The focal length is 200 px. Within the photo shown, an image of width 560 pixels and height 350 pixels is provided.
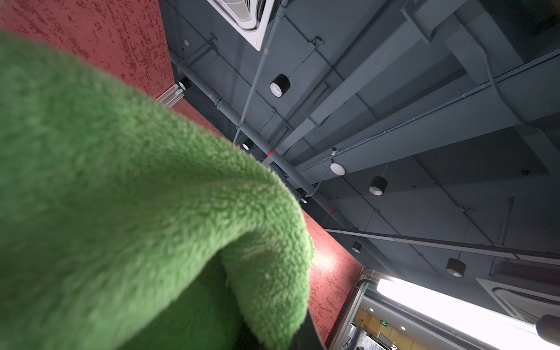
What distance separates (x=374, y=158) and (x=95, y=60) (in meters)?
2.486

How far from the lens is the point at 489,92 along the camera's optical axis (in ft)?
4.241

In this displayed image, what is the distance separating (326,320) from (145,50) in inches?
39.96

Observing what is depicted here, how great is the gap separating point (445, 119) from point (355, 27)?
1.239m

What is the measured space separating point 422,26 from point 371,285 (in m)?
1.506

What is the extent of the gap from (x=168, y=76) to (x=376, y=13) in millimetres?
2103

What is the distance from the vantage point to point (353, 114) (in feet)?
9.104

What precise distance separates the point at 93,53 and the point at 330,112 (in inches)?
86.94

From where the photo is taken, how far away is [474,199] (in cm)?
259.2

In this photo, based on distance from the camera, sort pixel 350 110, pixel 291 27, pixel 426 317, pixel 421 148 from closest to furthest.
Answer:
pixel 426 317 → pixel 421 148 → pixel 291 27 → pixel 350 110

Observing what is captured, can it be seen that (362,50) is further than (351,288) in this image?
Yes

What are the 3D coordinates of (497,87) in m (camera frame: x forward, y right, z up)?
(1.250, 1.403, 0.515)

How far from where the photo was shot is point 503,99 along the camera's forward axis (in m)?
1.260

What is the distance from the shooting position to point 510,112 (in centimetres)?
129.9

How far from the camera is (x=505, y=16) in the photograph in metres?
1.171

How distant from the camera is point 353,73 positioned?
179.6cm

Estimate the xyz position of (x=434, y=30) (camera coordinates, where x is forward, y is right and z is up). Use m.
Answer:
(1.302, 1.044, 0.890)

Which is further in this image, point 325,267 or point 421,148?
point 421,148

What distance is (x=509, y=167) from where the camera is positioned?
2.084m

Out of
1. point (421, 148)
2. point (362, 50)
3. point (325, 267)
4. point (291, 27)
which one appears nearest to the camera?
point (325, 267)

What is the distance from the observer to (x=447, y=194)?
277.4 cm

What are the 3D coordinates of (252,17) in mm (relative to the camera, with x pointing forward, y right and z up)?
(1679, -217, 1251)

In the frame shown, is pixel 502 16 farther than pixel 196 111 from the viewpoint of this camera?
Yes
